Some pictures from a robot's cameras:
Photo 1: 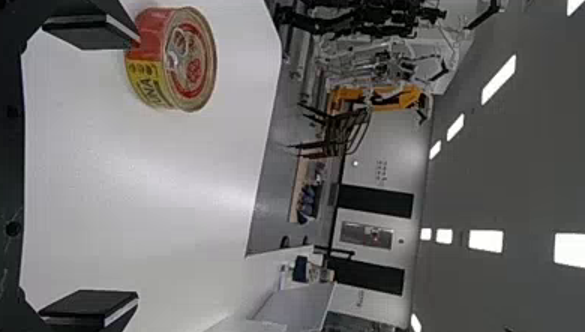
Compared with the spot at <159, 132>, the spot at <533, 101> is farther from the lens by 358 cm.
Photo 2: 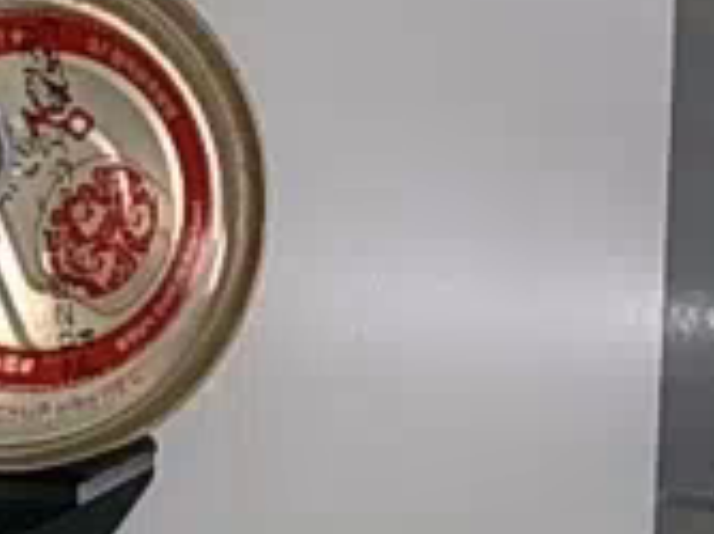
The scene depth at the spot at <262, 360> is 24 cm.
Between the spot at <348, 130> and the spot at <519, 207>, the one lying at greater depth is the spot at <519, 207>.
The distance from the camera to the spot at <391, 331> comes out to 27 cm.
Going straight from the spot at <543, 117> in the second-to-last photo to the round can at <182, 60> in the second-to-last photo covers 443 cm.
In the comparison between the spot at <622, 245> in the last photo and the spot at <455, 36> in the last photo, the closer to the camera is the spot at <455, 36> in the last photo.
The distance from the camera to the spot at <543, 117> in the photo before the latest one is 357 cm.
